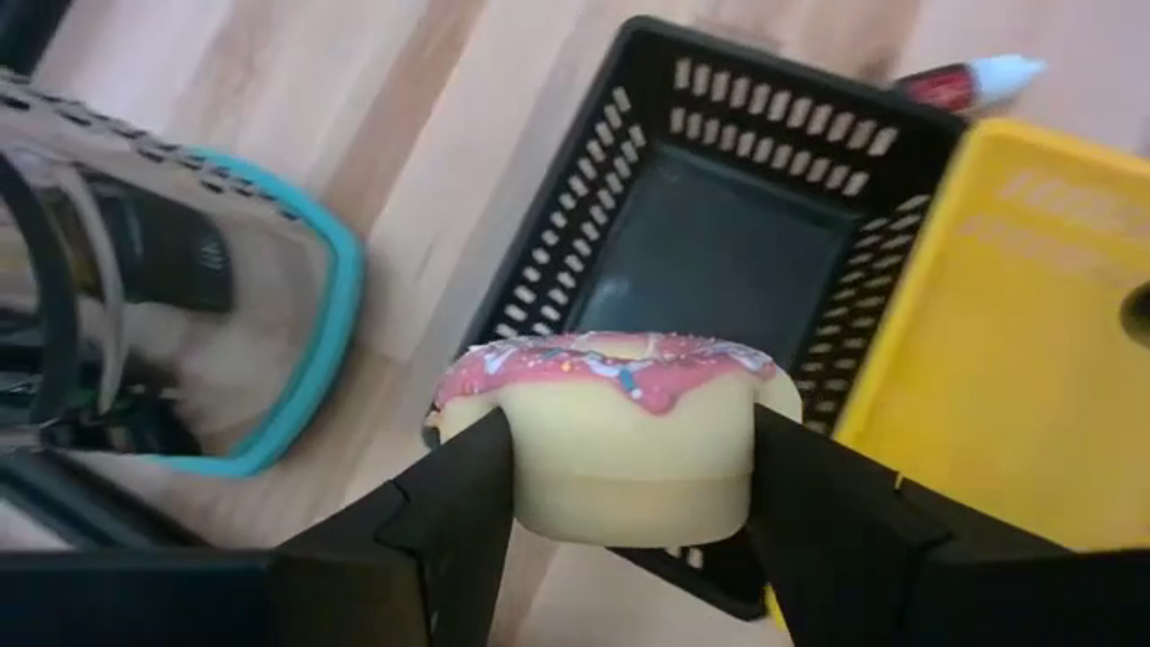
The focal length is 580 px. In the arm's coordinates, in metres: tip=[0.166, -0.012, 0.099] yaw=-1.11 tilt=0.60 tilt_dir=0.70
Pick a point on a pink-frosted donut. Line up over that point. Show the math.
Pink-frosted donut: at (619, 432)
Going straight down, the gripper lands at: (632, 430)
Error right in the image ≈ -0.001 m
Error up in the image ≈ -0.002 m
Image right, in the arm's axes = (cos(yaw), sin(yaw)) = (cos(-1.11), sin(-1.11)) = (0.445, -0.896)
Image up, in the arm's axes = (-sin(yaw), cos(yaw)) = (0.896, 0.445)
Move = error right × image right + error up × image up = -0.001 × (0.445, -0.896) + (-0.002) × (0.896, 0.445) = (-0.002, 0.000) m
Target = tip + move = (0.166, -0.012) + (-0.002, 0.000) = (0.164, -0.012) m
Distance to move = √((-0.002)² + 0.000²) = 0.002 m
Lined up already (within 0.02 m)? 0.002 < 0.02, so yes
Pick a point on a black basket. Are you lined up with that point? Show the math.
Black basket: at (721, 270)
Going straight down, the gripper lands at: (632, 430)
Error right in the image ≈ 0.027 m
Error up in the image ≈ 0.068 m
Image right, in the arm's axes = (cos(yaw), sin(yaw)) = (cos(-1.11), sin(-1.11)) = (0.445, -0.896)
Image up, in the arm's axes = (-sin(yaw), cos(yaw)) = (0.896, 0.445)
Move = error right × image right + error up × image up = 0.027 × (0.445, -0.896) + 0.068 × (0.896, 0.445) = (0.073, 0.006) m
Target = tip + move = (0.166, -0.012) + (0.073, 0.006) = (0.239, -0.006) m
Distance to move = √(0.073² + 0.006²) = 0.073 m
Lined up (within 0.02 m)? 0.073 ≥ 0.02, so no
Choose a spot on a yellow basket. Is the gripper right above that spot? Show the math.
Yellow basket: at (1025, 342)
Going straight down, the gripper lands at: (632, 430)
Error right in the image ≈ 0.132 m
Error up in the image ≈ 0.035 m
Image right, in the arm's axes = (cos(yaw), sin(yaw)) = (cos(-1.11), sin(-1.11)) = (0.445, -0.896)
Image up, in the arm's axes = (-sin(yaw), cos(yaw)) = (0.896, 0.445)
Move = error right × image right + error up × image up = 0.132 × (0.445, -0.896) + 0.035 × (0.896, 0.445) = (0.090, -0.103) m
Target = tip + move = (0.166, -0.012) + (0.090, -0.103) = (0.256, -0.115) m
Distance to move = √(0.090² + (-0.103)²) = 0.137 m
Lined up (within 0.02 m)? 0.137 ≥ 0.02, so no
